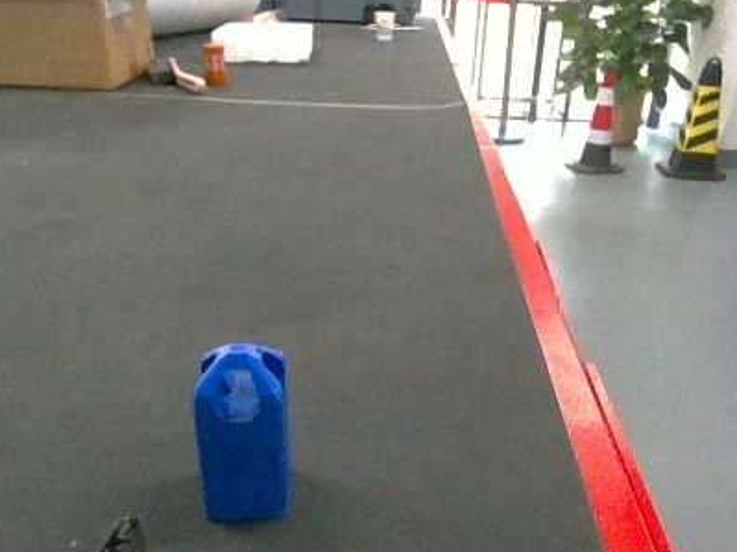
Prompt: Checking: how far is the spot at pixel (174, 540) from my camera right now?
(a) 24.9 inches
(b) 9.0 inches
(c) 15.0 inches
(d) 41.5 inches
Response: (c) 15.0 inches

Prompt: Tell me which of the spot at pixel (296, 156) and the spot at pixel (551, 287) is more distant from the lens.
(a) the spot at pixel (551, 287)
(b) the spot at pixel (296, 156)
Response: (b) the spot at pixel (296, 156)

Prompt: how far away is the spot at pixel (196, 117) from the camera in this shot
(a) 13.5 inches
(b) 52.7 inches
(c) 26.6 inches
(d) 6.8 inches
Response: (b) 52.7 inches

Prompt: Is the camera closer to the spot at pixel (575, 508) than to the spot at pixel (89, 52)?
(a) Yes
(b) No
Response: (a) Yes

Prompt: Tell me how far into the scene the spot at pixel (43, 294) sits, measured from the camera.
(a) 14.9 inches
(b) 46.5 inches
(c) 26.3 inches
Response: (c) 26.3 inches

